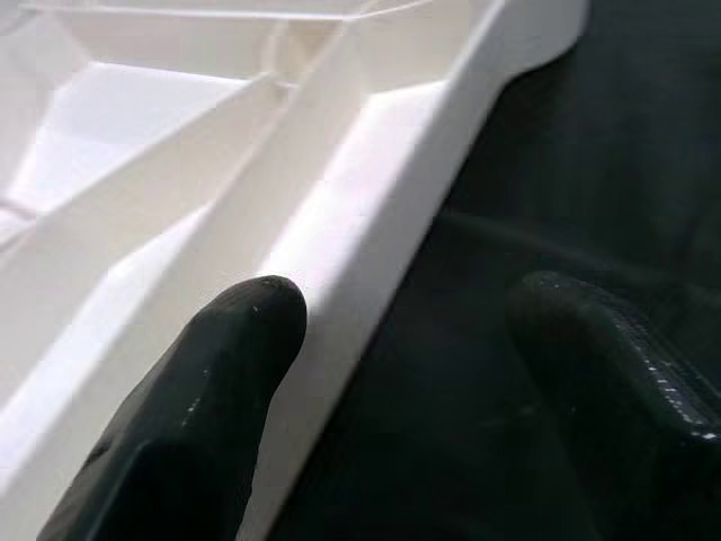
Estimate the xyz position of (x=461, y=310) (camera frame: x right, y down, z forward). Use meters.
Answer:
(0.025, 0.011, 0.118)

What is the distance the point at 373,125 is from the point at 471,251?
0.201ft

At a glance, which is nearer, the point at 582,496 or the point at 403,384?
the point at 582,496

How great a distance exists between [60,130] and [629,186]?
25.6cm

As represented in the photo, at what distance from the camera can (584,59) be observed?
151 millimetres

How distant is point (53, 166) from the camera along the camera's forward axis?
0.218 meters

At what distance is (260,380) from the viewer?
0.241 ft

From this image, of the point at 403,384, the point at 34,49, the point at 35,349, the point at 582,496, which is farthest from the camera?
the point at 34,49

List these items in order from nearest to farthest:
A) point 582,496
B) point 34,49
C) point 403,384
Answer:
point 582,496, point 403,384, point 34,49

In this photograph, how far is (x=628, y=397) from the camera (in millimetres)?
62

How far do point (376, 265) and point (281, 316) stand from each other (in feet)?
0.131

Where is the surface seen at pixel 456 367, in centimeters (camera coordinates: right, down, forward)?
(2.2, 2.4, 11.0)

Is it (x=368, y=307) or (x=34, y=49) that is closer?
(x=368, y=307)

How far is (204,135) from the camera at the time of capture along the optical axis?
154mm

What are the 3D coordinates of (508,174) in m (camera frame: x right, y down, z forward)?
(0.043, -0.028, 0.137)

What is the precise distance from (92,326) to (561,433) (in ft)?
0.482

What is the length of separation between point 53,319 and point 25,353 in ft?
0.042

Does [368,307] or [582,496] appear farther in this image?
[368,307]

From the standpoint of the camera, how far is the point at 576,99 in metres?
0.144

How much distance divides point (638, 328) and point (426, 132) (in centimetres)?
8.0

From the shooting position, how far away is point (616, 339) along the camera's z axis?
66 mm

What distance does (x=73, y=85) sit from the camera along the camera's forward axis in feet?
0.811

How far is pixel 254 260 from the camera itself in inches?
5.55
